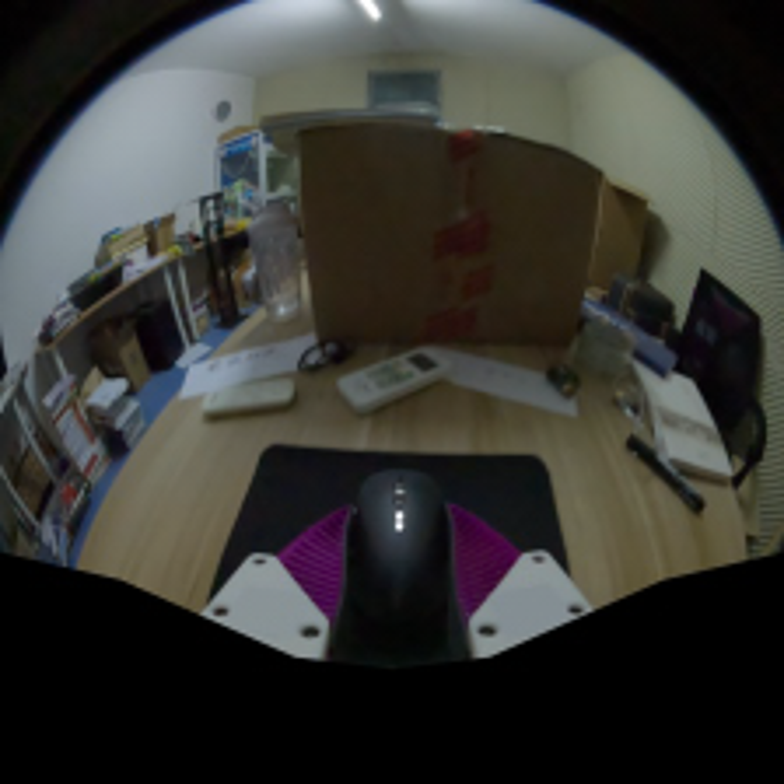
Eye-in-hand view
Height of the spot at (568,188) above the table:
10 inches
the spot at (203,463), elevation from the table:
0 inches
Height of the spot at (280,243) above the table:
6 inches
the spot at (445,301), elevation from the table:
3 inches
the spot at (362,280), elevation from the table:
4 inches
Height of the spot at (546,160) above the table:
11 inches
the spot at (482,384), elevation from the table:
0 inches
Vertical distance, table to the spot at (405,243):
6 inches
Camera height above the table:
8 inches
